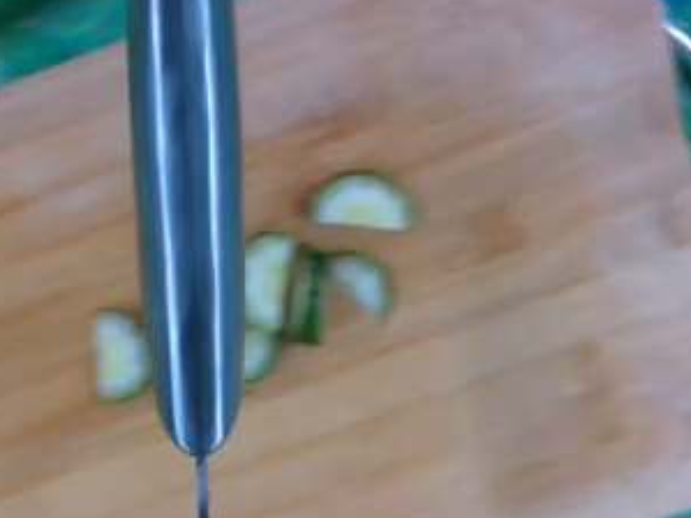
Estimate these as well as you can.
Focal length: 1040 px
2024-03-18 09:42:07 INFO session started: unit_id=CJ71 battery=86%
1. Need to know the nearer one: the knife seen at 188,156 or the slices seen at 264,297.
knife
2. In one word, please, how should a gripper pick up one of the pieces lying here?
Gently
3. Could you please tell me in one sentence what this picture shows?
A shiny metal handle, which looks like a knife's, is seen over a wooden board with several cut pieces of a green-skinned vegetable on it.
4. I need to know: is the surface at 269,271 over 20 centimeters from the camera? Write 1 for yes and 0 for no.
1
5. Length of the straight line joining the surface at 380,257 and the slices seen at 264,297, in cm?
4.6
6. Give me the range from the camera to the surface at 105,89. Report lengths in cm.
36.4
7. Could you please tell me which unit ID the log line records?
The unit ID recorded is CJ71.
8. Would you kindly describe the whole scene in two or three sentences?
A light brown wooden board fills most of the view, with green showing at some of its edges. Several pale, green-skinned pieces of a vegetable like zucchini or cucumber lie on it. A smooth metal handle reaches down from the top, in front of some of the pieces.
